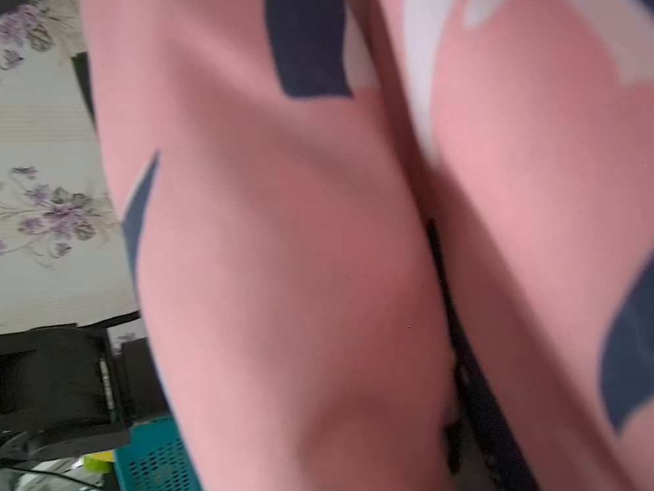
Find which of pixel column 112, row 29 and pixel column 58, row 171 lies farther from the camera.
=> pixel column 58, row 171
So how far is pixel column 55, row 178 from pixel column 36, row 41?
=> approximately 14.4 cm
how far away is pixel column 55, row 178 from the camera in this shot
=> approximately 60.9 cm
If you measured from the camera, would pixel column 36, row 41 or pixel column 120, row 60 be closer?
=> pixel column 120, row 60
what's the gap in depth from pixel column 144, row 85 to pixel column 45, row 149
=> approximately 52.6 cm
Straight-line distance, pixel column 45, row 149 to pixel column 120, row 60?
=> approximately 60.9 cm
